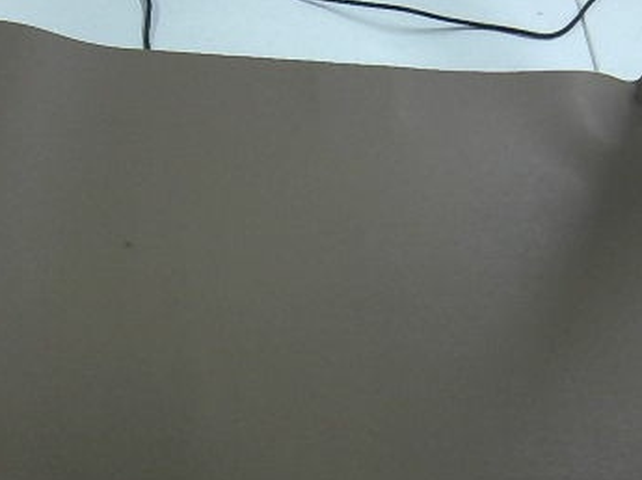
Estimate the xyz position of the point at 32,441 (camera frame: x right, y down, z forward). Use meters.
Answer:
(-0.104, 0.073, 0.305)

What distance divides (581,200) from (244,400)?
18.2 centimetres

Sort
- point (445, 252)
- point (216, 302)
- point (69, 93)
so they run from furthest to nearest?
point (69, 93), point (445, 252), point (216, 302)

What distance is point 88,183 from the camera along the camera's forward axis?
375 millimetres

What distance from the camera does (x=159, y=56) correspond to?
1.387 ft

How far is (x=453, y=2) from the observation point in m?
0.635

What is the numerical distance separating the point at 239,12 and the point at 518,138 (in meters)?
0.266

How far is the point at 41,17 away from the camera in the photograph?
0.580m

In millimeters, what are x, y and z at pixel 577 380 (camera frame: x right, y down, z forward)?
(101, 56, 344)

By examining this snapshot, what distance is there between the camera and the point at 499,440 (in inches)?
12.82

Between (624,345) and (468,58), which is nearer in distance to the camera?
(624,345)

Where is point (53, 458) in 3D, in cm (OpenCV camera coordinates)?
(-9.5, 7.8, 30.3)

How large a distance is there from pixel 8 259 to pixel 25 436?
0.078 metres

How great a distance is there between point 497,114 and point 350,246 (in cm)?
11.0

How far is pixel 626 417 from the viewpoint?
33.6 centimetres

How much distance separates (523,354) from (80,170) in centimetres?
20.4

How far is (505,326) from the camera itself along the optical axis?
0.355m

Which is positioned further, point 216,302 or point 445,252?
point 445,252

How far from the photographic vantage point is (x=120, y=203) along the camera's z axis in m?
0.370

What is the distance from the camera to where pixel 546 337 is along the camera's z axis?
35.3 cm

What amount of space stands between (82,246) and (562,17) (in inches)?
16.75

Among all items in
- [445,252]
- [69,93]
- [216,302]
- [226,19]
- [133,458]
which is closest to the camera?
[133,458]

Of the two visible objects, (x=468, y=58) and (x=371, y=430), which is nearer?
(x=371, y=430)
